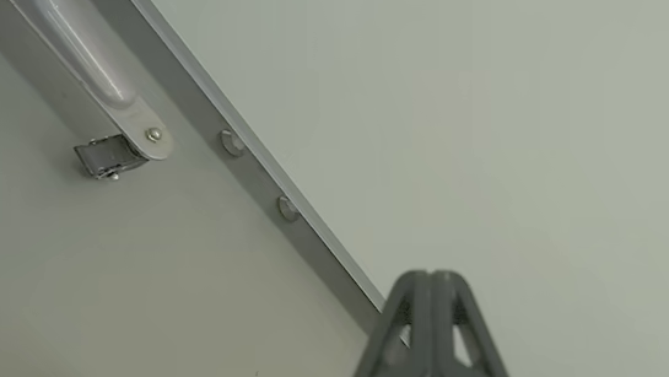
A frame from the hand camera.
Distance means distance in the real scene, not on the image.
point column 37, row 344 distance from point column 552, row 32	52.4 cm
point column 37, row 344 or point column 255, row 251 farther away	point column 255, row 251
less depth (point column 552, row 32 vs point column 511, row 263)	point column 552, row 32
range to point column 141, row 260	62.6 cm
point column 91, row 206 distance to camera	60.9 cm
depth of point column 620, row 258	64.5 cm
point column 255, row 251 to point column 91, row 206 dist	20.9 cm
